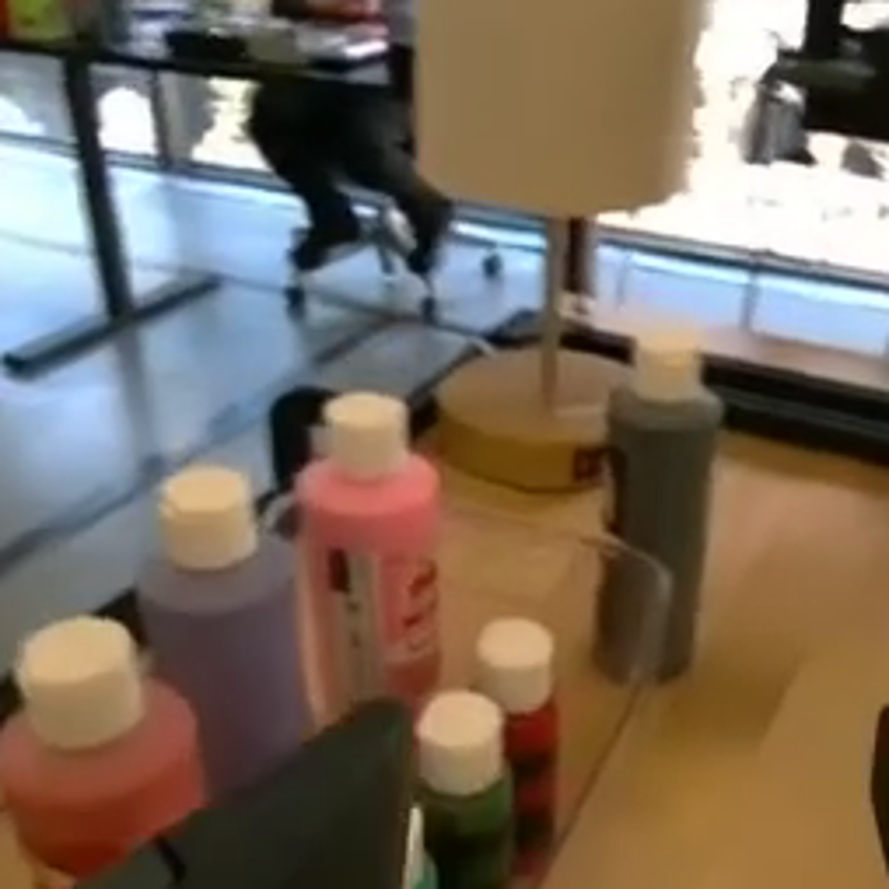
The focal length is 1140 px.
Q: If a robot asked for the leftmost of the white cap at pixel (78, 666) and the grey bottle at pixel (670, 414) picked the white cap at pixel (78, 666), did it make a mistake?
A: no
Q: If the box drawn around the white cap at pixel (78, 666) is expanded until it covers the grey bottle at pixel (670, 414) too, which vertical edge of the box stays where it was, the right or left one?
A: left
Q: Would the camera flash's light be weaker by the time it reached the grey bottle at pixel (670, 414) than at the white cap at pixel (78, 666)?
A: yes
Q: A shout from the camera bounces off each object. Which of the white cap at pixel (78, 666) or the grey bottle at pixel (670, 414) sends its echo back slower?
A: the grey bottle
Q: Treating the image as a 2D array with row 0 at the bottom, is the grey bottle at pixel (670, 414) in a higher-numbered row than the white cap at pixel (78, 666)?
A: yes
